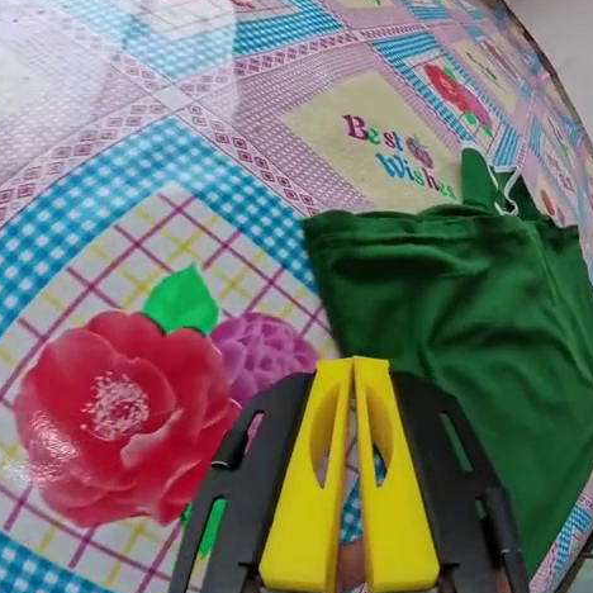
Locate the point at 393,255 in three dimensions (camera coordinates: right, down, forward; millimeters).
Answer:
(55, -25, 201)

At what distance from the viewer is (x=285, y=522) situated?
6.5 cm

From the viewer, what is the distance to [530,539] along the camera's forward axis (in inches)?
8.83

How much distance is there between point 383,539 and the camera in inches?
2.29

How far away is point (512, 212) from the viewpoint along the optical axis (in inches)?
13.26

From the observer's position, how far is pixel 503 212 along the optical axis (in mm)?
343

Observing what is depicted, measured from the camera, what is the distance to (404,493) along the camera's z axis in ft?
0.222

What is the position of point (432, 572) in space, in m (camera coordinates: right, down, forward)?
(0.024, 0.051, 0.050)

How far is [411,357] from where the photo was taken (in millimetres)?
208

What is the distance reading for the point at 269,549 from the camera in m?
0.059

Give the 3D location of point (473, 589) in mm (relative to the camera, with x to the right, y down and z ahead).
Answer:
(31, 53, 45)

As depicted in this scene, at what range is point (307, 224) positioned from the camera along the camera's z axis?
191 mm

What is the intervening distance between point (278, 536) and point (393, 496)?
1.05 inches
